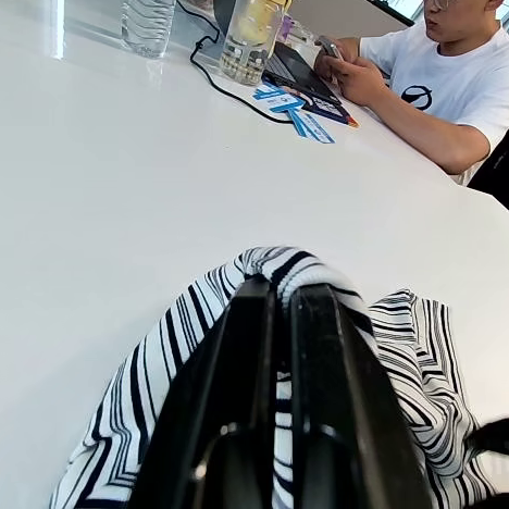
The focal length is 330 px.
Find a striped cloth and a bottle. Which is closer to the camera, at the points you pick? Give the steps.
Striped cloth: pixel (405, 326), depth ≈ 29.1 cm
Bottle: pixel (148, 5), depth ≈ 42.5 cm
Depths: 29.1 < 42.5
Closer to the camera: striped cloth
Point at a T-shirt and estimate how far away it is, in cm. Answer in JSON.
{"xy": [482, 87], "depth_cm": 78.4}
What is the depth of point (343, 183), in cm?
47.5
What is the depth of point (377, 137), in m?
0.70
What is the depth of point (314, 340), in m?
0.07
